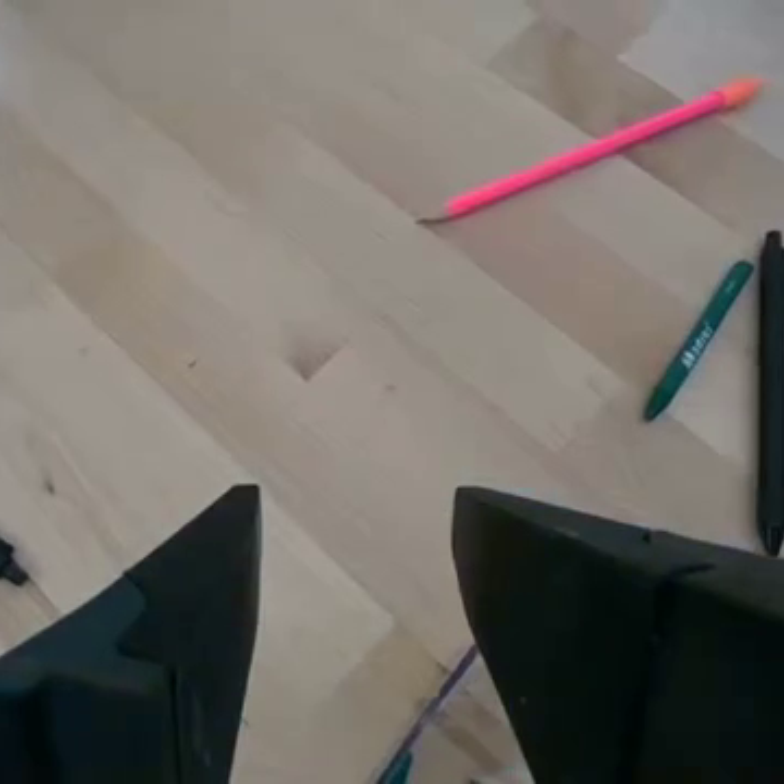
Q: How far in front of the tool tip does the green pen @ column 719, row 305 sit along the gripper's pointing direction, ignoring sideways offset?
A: 0.211 m.
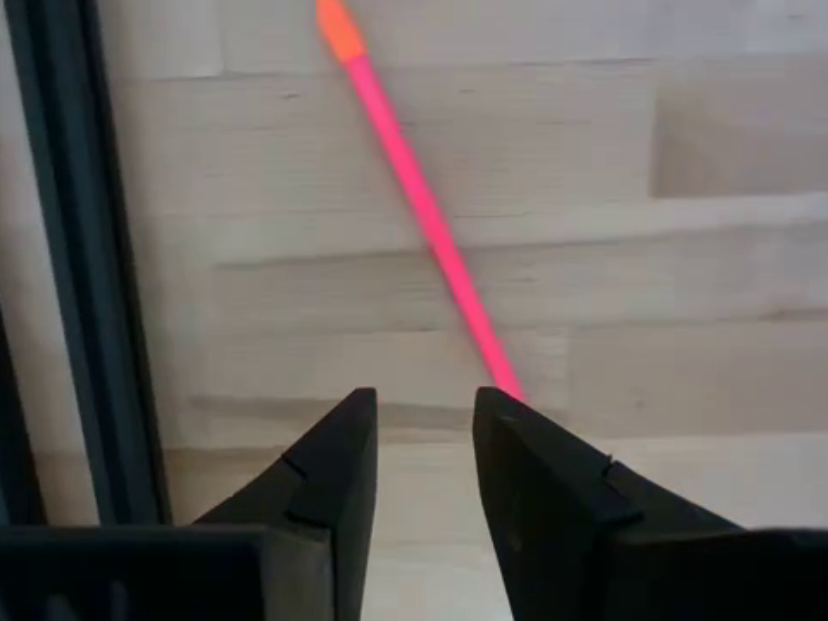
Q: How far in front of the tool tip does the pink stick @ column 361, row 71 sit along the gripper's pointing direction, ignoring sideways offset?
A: 0.106 m.
